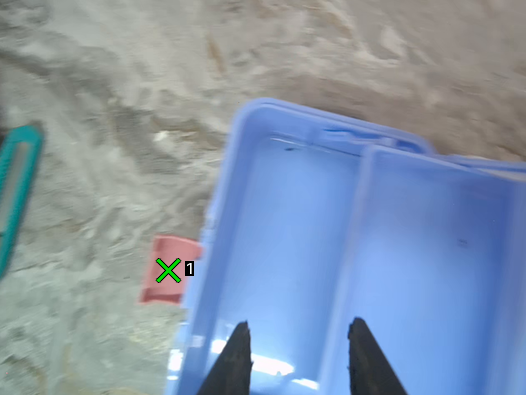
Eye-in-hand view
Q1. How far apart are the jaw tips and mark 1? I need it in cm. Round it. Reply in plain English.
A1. The gap is 15 cm.

